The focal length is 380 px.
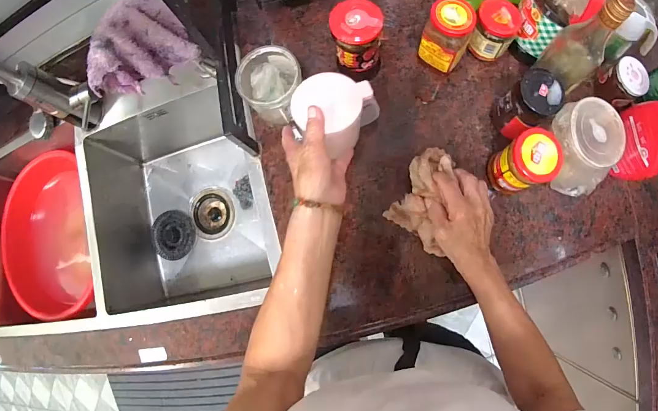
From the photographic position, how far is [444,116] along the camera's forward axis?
1.744 ft

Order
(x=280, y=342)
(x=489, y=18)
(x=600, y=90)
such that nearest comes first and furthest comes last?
(x=280, y=342) < (x=489, y=18) < (x=600, y=90)

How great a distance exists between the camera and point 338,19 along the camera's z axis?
41.6 cm

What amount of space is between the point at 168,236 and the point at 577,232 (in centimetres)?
78.1

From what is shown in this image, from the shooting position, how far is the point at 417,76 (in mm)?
540

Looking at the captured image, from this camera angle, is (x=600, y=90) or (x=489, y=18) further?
(x=600, y=90)

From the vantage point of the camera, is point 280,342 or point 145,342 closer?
point 280,342

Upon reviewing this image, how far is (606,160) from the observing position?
1.174 ft

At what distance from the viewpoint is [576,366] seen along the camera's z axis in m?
0.825

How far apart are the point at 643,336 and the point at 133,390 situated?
1.756 meters

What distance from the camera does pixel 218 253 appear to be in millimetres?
765

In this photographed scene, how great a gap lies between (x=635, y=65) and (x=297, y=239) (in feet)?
1.854

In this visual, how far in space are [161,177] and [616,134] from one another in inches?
33.51

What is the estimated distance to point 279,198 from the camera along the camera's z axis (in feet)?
1.783

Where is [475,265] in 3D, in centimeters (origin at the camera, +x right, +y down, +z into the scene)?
(17.3, 7.4, 42.5)

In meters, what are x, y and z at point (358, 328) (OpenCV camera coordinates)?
(0.040, 0.173, 0.512)

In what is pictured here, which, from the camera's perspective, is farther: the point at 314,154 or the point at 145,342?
the point at 145,342

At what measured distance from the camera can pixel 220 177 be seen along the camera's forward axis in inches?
30.81

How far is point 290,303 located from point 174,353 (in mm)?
283

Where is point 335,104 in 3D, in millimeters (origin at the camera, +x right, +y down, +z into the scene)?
(8, -120, 443)

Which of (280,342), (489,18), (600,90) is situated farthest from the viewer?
(600,90)

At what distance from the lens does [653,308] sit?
1.483 ft

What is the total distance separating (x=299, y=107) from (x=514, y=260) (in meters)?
0.369
